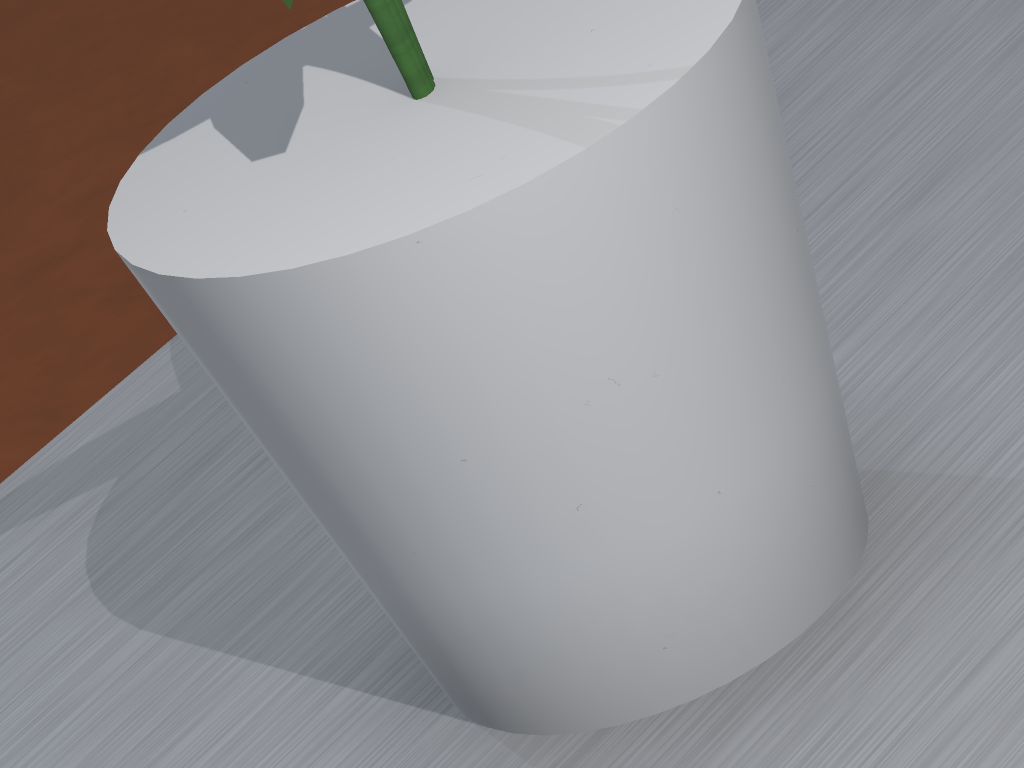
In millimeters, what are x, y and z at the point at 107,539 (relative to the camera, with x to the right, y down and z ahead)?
(-96, 37, 957)

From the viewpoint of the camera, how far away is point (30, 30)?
4.14 metres

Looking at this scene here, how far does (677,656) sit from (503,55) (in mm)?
121

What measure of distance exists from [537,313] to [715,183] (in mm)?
43

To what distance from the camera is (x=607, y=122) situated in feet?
2.39

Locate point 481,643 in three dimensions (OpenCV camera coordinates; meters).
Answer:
(-0.006, 0.050, 0.783)

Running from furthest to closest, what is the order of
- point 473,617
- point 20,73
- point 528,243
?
point 20,73 → point 473,617 → point 528,243

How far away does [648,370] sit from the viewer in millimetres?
746

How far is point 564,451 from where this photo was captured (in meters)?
0.75

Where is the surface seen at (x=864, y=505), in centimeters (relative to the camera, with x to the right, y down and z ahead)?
(7.1, 2.5, 81.6)

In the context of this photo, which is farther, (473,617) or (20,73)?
(20,73)

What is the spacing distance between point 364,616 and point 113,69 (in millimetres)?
3102

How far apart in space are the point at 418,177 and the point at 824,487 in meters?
0.11

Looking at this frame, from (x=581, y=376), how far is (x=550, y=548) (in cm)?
3.9

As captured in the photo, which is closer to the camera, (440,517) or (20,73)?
(440,517)

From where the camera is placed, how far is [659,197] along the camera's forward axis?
2.409ft

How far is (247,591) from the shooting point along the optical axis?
2.964ft

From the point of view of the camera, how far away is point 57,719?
0.89 metres

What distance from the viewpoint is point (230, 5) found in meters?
3.96

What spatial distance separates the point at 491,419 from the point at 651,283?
0.127ft

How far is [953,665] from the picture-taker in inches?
29.86

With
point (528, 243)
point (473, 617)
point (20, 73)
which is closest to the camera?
point (528, 243)
